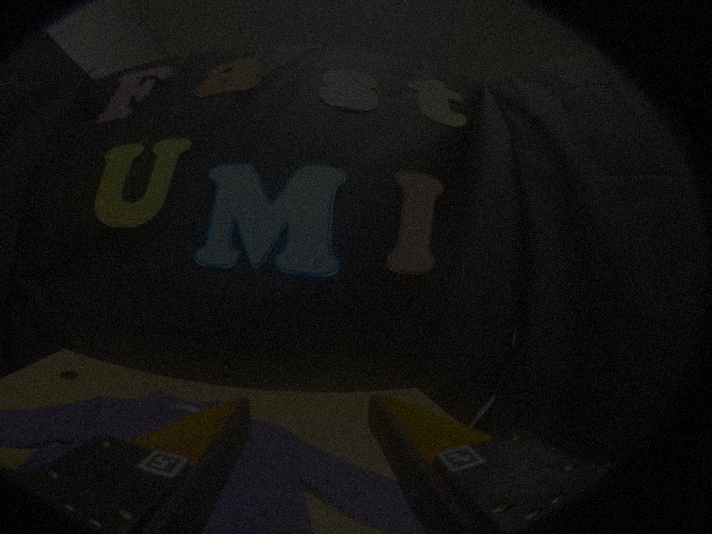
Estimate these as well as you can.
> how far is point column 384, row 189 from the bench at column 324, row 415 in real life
Around 642 millimeters
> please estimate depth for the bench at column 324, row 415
Around 516 millimeters
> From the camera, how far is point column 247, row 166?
Around 602 millimeters
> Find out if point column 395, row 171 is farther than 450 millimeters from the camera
Yep
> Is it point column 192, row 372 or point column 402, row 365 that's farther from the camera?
Point column 402, row 365
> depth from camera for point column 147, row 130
Around 540 millimeters
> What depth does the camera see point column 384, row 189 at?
Around 683 millimeters
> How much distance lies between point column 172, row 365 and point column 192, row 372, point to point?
Around 58 millimeters
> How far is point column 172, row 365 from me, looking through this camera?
Around 542 millimeters
